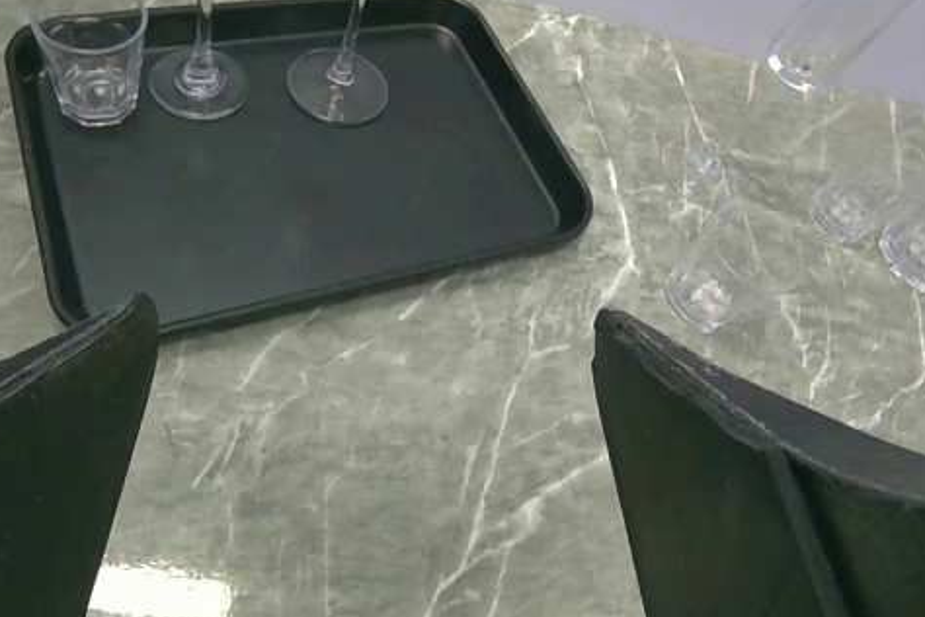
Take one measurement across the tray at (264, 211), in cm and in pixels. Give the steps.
Actual span ≈ 34.2 cm
Edge pixels: (31, 189), (545, 121)
Apparent span = √((545 − 31)² + (189 − 121)²) = 518 px
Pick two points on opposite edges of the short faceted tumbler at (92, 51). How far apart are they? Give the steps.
Actual span ≈ 5.5 cm
Edge pixels: (41, 51), (141, 51)
Apparent span = 141 − 41 = 100 px
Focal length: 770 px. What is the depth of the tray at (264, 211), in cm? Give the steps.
Depth = focal length × actual span ÷ apparent span = 770 × 34.2 ÷ 518 = 50.8 cm
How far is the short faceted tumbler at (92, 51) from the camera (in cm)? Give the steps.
Depth = focal length × actual span ÷ apparent span = 770 × 5.5 ÷ 100 = 42.4 cm
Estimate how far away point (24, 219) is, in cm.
43.4
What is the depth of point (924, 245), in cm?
62.0
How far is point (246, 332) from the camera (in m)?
0.431
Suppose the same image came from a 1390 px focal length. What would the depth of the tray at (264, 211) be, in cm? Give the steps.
Depth = focal length × actual span ÷ apparent span = 1390 × 34.2 ÷ 518 = 91.8 cm
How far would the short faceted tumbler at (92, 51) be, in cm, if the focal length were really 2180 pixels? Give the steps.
Depth = focal length × actual span ÷ apparent span = 2180 × 5.5 ÷ 100 = 119.9 cm
